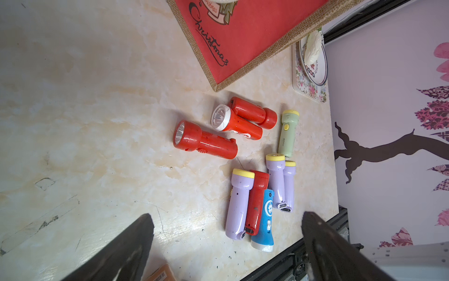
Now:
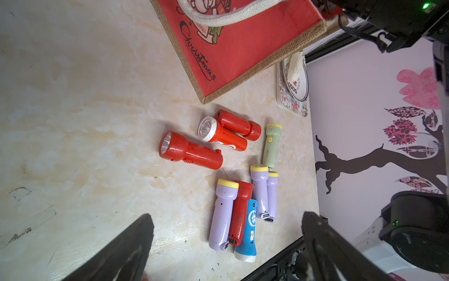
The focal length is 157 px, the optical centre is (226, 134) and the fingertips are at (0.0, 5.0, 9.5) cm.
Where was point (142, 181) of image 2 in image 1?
[158, 171]
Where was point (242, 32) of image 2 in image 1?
[258, 8]
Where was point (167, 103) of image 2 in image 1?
[179, 92]
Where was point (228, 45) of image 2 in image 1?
[242, 24]
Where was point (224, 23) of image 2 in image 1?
out of view
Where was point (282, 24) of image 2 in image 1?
out of view
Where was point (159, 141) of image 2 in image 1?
[173, 131]
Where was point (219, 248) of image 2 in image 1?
[235, 237]
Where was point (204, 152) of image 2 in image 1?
[219, 141]
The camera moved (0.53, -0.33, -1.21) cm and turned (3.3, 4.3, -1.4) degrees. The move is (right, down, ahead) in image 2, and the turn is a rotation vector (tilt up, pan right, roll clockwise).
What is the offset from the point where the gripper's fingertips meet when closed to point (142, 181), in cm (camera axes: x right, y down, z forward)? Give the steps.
In image 1: (158, 171)
Lens distortion: small
With the camera's turn undone = (158, 171) rotated by (-3.3, -4.3, 1.4) degrees = (141, 180)
Parallax in x = 141 - 142 = -1 px, too small to triangulate
Depth ≈ 25.2 cm
Right of the camera ≈ -13.5 cm
Down from the camera ≈ 7.1 cm
From the fingertips = (right, down, depth) - fingertips = (-13.5, 7.1, 25.2) - (0.0, 5.0, 9.5) = (-13.5, 2.1, 15.7) cm
Between the fingers? no
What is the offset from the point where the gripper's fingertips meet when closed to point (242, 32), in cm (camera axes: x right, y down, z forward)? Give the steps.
In image 1: (258, 8)
Lens distortion: small
With the camera's turn undone = (258, 8) rotated by (-3.3, -4.3, 1.4) degrees = (248, 24)
Parallax in y = 24 - 32 = -8 px, too small to triangulate
Depth ≈ 22.2 cm
Right of the camera ≈ 2.3 cm
Down from the camera ≈ -13.5 cm
From the fingertips = (right, down, depth) - fingertips = (2.3, -13.5, 22.2) - (0.0, 5.0, 9.5) = (2.3, -18.5, 12.7) cm
Between the fingers? no
